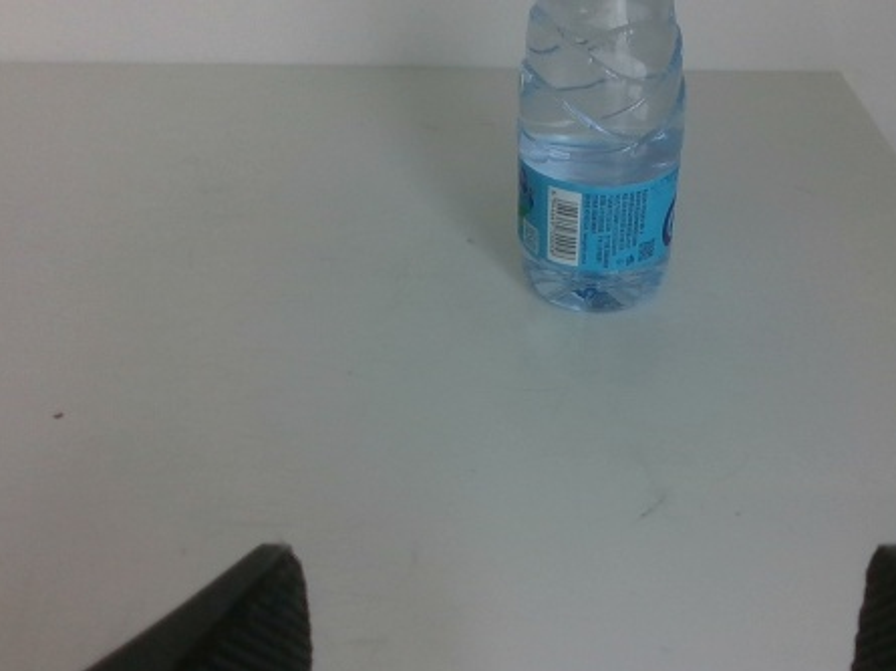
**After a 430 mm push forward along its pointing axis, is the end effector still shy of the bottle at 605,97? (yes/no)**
no

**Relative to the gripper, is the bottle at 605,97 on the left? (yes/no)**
no

